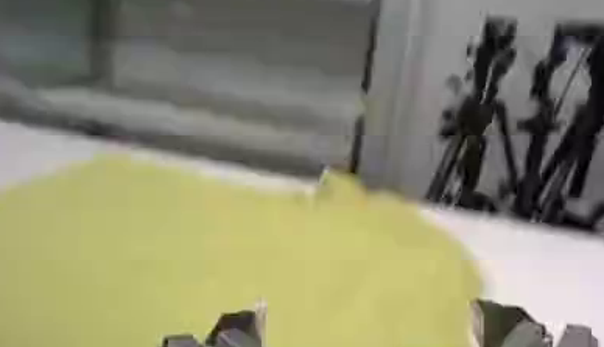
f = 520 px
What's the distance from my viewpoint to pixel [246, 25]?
About 1.578 meters from the camera.
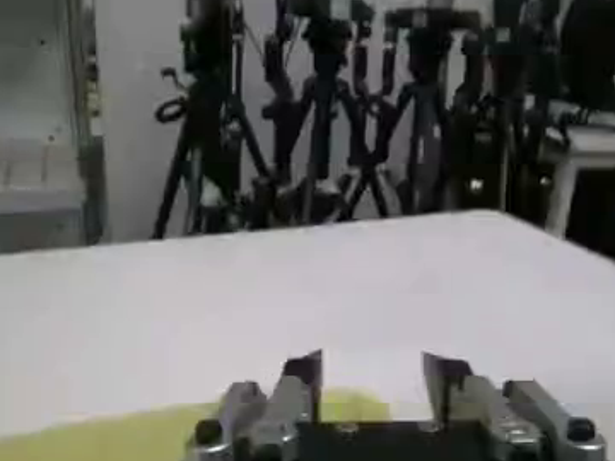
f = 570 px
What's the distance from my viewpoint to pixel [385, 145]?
About 1.509 meters from the camera.
